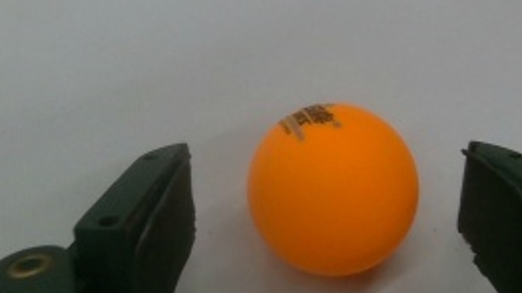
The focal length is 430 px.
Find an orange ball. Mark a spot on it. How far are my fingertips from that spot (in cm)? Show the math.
Where the fingertips would meet: pixel (322, 174), depth ≈ 11.4 cm
Orange ball: pixel (333, 192), depth ≈ 8.8 cm
Ahead = object depth - fingertip depth = 8.8 - 11.4 = -2.6 cm
Right of the fingertips ≈ 0.0 cm
Down from the fingertips ≈ 0.2 cm
Straight-line distance = √(ahead² + right² + down²) = √((-2.6)² + 0.0² + 0.2²) = 2.6 cm
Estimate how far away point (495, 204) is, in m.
0.08
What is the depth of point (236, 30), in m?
0.16
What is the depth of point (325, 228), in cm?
8.9
